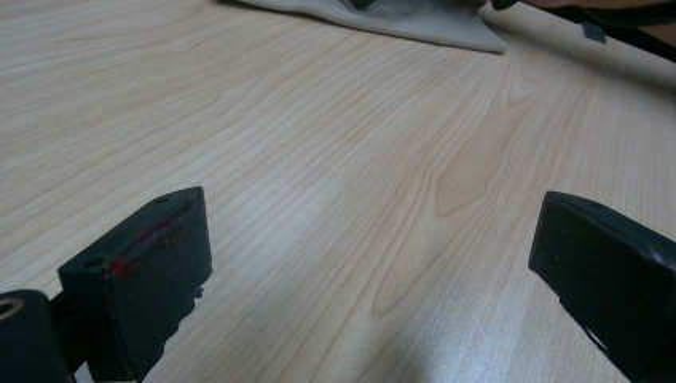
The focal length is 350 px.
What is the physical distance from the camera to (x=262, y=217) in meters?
0.140

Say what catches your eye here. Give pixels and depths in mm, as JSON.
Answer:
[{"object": "beige glove", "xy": [415, 19], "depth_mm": 291}]

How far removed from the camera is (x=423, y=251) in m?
0.143

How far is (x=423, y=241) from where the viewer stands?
146 mm

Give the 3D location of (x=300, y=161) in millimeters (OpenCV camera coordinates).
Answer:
(-17, -14, 165)

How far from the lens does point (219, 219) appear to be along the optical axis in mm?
136

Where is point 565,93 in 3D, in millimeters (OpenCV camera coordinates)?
(176, -75, 263)

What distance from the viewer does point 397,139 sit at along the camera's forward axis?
0.190m

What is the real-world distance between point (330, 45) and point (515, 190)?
0.158 metres

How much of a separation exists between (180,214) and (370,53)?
215 mm

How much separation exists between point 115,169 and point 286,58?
128 mm

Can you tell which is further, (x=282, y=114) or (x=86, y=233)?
(x=282, y=114)

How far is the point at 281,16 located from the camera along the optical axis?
0.869 feet

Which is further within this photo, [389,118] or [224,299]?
[389,118]

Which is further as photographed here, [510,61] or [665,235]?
[510,61]

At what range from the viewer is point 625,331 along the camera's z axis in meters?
0.066

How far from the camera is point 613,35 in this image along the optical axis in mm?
364

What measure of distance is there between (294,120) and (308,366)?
4.78 inches
